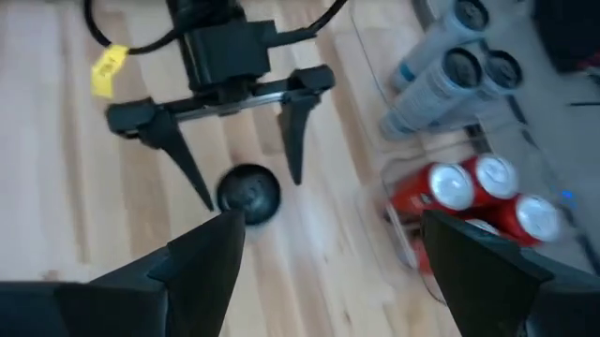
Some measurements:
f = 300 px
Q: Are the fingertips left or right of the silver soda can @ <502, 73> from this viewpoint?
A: left
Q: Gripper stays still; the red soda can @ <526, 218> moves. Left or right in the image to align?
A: left
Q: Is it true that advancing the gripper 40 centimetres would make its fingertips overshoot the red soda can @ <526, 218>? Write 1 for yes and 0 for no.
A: 1
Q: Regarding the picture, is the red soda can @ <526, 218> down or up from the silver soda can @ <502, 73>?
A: down
